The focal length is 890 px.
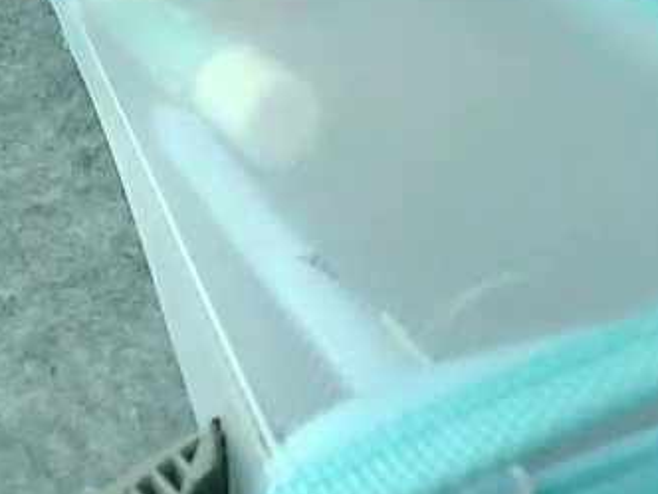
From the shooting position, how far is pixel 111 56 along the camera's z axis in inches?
8.84

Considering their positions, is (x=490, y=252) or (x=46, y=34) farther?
(x=46, y=34)

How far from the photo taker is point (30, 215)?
0.736ft

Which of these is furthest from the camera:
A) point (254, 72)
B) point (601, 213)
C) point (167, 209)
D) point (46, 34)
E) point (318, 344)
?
point (46, 34)

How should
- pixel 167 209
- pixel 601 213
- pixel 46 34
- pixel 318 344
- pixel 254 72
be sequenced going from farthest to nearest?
pixel 46 34 > pixel 254 72 > pixel 601 213 > pixel 167 209 > pixel 318 344

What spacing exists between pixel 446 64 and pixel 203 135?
6.8 centimetres

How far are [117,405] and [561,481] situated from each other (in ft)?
0.357

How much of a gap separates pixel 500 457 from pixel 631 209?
11.4 cm

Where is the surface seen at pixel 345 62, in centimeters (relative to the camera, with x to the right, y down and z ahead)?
(0.4, -4.6, 22.8)

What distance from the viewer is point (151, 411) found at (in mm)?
198

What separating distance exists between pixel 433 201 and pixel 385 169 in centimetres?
1.4

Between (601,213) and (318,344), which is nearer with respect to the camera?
(318,344)

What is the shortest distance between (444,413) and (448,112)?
12.7 centimetres

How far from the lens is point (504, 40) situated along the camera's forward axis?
0.239 metres

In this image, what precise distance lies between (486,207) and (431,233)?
16 millimetres

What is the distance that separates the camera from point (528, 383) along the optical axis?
0.342 ft

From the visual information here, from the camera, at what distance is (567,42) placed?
0.241 metres

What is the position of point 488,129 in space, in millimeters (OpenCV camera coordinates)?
(38, -27, 214)

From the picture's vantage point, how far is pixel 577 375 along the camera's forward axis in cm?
10.5

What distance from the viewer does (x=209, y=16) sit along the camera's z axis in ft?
0.785

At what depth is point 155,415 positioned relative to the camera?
0.649 feet

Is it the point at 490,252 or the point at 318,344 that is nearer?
the point at 318,344

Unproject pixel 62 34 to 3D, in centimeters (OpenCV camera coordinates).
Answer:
(-7.4, -5.8, 25.5)
